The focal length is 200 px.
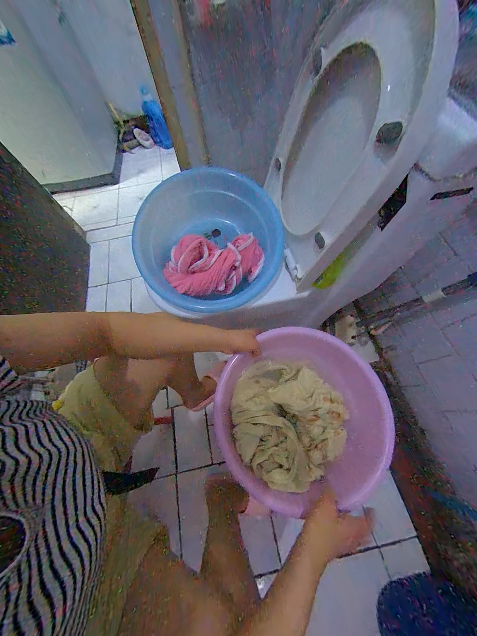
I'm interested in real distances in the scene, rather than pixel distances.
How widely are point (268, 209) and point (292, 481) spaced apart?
0.656 meters

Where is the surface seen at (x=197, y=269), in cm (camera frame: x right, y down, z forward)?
(-10.4, -12.3, 51.7)

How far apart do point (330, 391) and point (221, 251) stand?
424 mm

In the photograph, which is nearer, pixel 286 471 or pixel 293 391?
pixel 286 471

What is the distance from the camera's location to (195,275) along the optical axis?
52.1 centimetres

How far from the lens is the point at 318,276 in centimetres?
47.1

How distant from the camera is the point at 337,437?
391 millimetres

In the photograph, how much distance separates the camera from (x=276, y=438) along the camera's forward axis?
1.316 feet

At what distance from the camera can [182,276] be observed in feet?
1.705

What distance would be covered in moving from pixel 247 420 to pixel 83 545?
0.272 m

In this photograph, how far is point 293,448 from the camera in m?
0.402

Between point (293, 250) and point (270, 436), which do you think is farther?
point (293, 250)

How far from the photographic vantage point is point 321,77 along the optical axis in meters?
0.348

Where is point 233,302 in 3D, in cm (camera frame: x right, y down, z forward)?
(-1.2, -4.0, 52.5)

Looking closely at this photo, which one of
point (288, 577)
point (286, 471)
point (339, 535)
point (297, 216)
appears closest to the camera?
point (288, 577)

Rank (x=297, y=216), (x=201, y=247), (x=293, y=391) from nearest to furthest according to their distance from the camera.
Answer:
(x=293, y=391) → (x=201, y=247) → (x=297, y=216)

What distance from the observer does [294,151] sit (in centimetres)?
45.3

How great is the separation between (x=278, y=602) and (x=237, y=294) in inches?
20.13

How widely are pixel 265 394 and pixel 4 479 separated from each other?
1.256 feet

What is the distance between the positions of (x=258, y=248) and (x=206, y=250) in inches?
5.35

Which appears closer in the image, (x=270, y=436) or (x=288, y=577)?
(x=288, y=577)

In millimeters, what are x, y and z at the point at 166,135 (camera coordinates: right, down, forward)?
(-113, -288, 321)

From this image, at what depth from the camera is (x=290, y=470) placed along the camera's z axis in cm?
38.8
